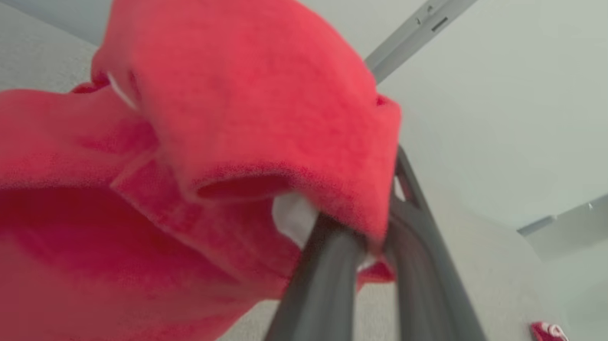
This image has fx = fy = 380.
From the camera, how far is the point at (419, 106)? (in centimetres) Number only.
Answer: 80.7
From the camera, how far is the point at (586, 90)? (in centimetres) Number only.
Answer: 75.4
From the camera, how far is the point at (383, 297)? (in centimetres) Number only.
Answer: 37.9
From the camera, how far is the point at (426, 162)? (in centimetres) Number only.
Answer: 98.6
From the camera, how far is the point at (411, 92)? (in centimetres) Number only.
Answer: 77.6
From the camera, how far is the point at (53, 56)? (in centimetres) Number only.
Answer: 31.3
